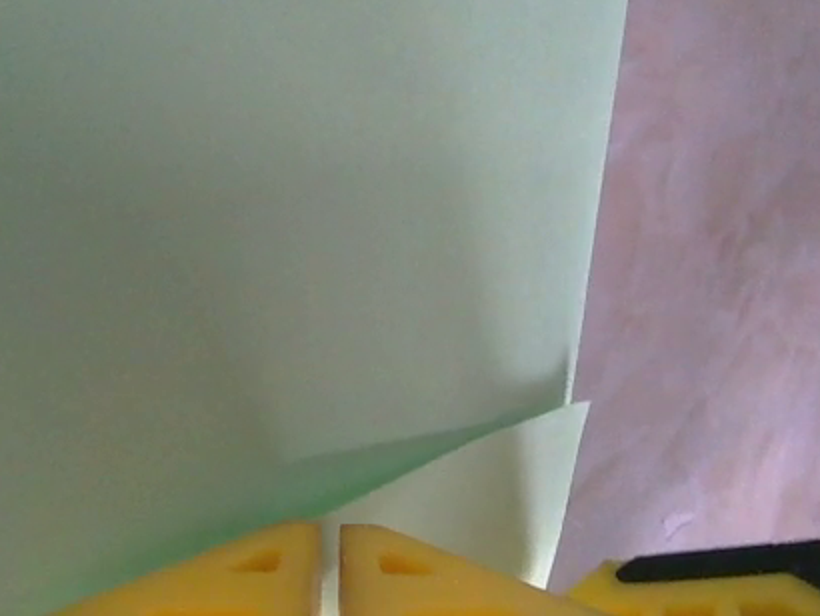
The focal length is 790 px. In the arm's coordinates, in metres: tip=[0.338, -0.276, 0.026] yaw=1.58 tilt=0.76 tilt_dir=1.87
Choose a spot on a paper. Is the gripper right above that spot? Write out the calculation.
Paper: at (265, 57)
Going straight down, the gripper lands at: (279, 527)
Gap right in the picture ≈ -0.001 m
Gap up in the picture ≈ 0.058 m
Picture right, in the arm's axes = (cos(yaw), sin(yaw)) = (cos(1.58), sin(1.58)) = (-0.009, 1.000)
Picture up, in the arm's axes = (-sin(yaw), cos(yaw)) = (-1.000, -0.009)
Move = gap right × picture right + gap up × picture up = -0.001 × (-0.009, 1.000) + 0.058 × (-1.000, -0.009) = (-0.058, -0.002) m
Goal = tip + move = (0.338, -0.276) + (-0.058, -0.002) = (0.280, -0.278) m
Distance to move = √((-0.058)² + (-0.002)²) = 0.058 m
Lined up (within 0.02 m)? 0.058 ≥ 0.02, so no
